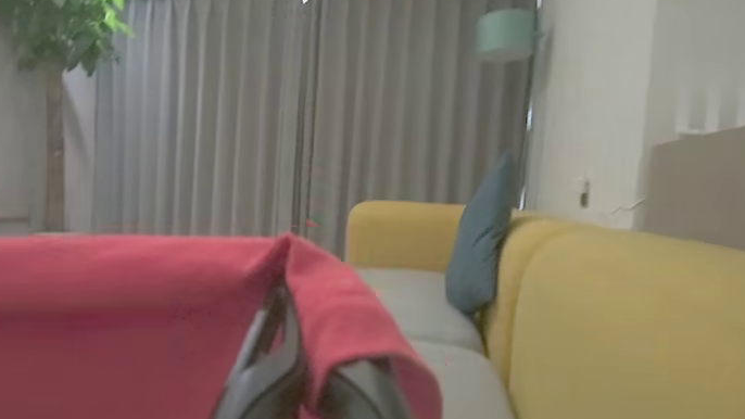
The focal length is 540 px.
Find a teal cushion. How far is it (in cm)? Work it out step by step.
Position in the image: (472, 269)
Opposite edges: (465, 312), (493, 166)
Apparent size = √((493 - 465)² + (312 - 166)²) = 149 px
Actual size ≈ 46.2 cm
Depth = focal length · actual size / apparent size = 540 · 46.2 / 149 = 167.4 cm
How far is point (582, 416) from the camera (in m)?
0.679
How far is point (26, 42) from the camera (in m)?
3.073
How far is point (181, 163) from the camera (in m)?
3.816
